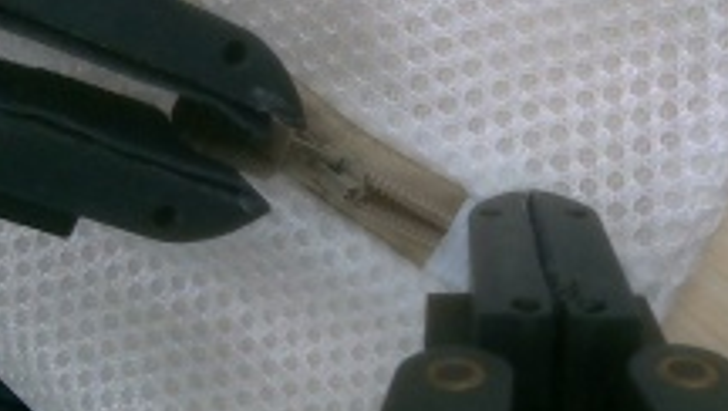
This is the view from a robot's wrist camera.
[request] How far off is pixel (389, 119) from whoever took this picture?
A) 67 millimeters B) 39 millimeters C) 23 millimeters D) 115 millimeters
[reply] D) 115 millimeters
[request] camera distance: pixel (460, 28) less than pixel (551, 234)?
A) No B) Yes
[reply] A) No
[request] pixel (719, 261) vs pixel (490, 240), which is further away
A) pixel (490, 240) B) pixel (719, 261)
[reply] B) pixel (719, 261)
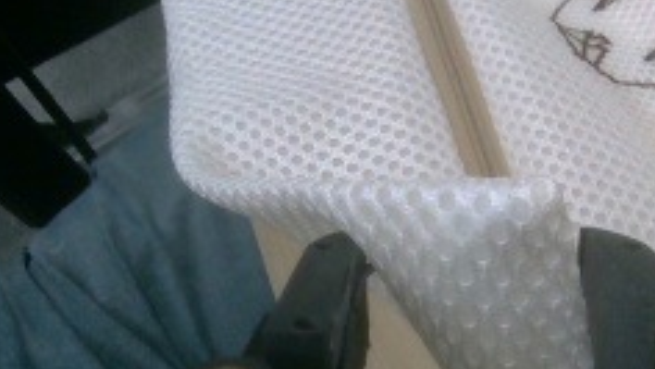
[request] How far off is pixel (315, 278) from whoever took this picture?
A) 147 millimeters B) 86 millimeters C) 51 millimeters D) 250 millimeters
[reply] B) 86 millimeters
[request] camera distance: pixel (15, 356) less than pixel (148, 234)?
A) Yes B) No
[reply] A) Yes
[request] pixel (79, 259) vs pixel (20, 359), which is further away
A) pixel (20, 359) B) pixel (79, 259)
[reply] B) pixel (79, 259)
